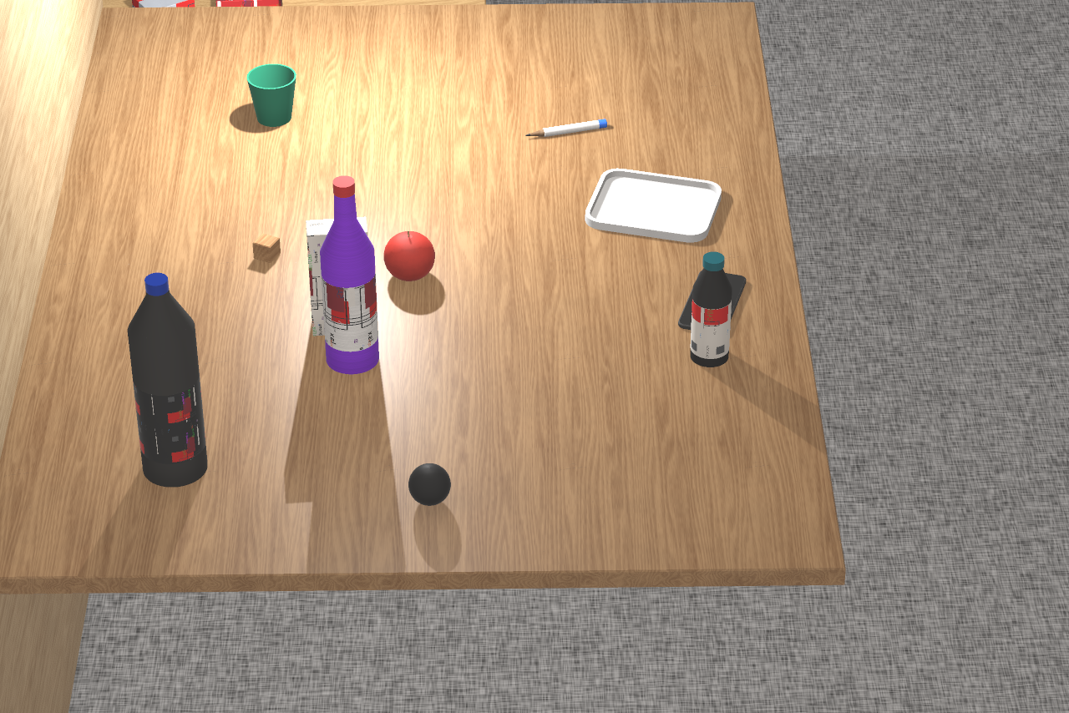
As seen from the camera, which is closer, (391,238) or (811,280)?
(391,238)

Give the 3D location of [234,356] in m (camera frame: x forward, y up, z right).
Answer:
(3.950, 0.001, -0.430)

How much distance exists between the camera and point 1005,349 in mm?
5090

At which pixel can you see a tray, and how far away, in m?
(653, 205), 4.257 m

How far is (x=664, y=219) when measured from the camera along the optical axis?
4.225 meters

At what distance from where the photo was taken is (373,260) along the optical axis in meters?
3.833

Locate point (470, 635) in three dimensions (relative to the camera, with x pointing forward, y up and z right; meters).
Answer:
(4.464, -0.453, -0.104)

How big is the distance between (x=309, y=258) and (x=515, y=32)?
93.2 cm

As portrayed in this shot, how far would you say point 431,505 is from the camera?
12.025 ft

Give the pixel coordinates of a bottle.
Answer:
(711, 313)

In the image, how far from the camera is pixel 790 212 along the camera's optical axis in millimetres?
5459

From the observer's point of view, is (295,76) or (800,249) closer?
(295,76)

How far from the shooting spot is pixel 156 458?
3.686m

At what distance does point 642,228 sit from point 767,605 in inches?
28.48

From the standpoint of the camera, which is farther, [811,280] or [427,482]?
[811,280]

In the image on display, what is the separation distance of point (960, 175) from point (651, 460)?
200.7cm

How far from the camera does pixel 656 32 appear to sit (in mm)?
4694

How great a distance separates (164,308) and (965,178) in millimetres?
2423

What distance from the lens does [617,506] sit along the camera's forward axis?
367.7 cm
